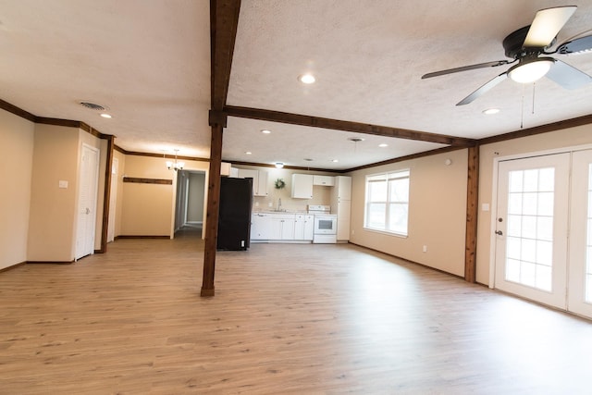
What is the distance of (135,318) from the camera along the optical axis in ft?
8.87

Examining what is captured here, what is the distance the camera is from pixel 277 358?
214 cm

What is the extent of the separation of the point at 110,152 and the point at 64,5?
14.5 ft

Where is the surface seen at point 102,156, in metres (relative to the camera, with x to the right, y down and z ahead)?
(-3.88, -0.81, 5.47)

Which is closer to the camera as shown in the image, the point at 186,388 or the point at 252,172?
the point at 186,388

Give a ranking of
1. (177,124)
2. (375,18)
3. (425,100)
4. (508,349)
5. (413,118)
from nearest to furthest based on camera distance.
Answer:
(375,18), (508,349), (425,100), (413,118), (177,124)

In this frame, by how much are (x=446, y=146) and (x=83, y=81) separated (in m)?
5.55

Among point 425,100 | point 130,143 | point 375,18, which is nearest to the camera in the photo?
point 375,18

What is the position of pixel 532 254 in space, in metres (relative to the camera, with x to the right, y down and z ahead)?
(3.27, 0.79, 3.79)

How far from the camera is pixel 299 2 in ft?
5.17

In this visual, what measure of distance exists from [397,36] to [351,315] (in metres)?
2.66

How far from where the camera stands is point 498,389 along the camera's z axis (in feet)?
6.13

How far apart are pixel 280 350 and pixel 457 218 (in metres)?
4.11

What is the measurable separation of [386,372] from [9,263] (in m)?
5.27

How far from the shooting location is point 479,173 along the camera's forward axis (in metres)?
4.57

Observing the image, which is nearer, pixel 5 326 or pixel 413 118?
pixel 5 326

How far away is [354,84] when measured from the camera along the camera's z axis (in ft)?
8.69

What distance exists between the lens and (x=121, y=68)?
8.46 feet

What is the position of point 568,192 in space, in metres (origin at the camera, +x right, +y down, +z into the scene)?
(3.37, -0.06, 3.38)

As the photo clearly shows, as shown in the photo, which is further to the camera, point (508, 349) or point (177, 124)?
point (177, 124)

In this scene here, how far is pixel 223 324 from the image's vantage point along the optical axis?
2676 millimetres

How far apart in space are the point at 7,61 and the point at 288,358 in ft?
11.8

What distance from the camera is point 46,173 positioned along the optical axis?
14.6ft
